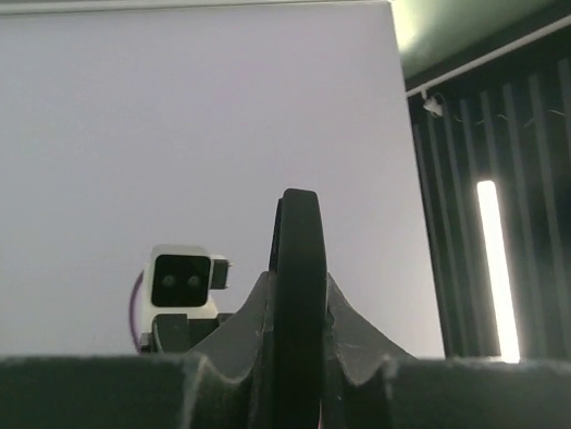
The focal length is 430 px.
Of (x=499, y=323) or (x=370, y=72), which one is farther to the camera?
(x=499, y=323)

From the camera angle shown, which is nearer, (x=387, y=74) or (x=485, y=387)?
(x=485, y=387)

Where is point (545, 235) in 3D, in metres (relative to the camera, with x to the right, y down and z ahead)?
(1.249, 0.100, 1.977)

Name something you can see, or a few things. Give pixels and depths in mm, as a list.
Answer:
- case (300, 252): 104 mm

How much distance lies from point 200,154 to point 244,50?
0.22m

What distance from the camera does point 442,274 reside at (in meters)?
2.77

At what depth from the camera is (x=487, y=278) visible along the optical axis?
7.776 ft

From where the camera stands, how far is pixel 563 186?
185.4 centimetres

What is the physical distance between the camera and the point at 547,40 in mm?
1818

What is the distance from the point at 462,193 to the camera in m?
2.47

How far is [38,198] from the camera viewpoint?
29.11 inches

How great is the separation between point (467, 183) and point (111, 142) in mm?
2135

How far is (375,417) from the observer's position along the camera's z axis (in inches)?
1.65

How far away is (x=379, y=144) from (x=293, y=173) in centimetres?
21.7

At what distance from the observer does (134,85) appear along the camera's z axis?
78.9cm

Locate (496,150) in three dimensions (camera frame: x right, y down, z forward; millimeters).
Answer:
(1104, -335, 2183)

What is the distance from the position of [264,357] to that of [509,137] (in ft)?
7.68

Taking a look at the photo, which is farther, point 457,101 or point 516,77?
point 457,101
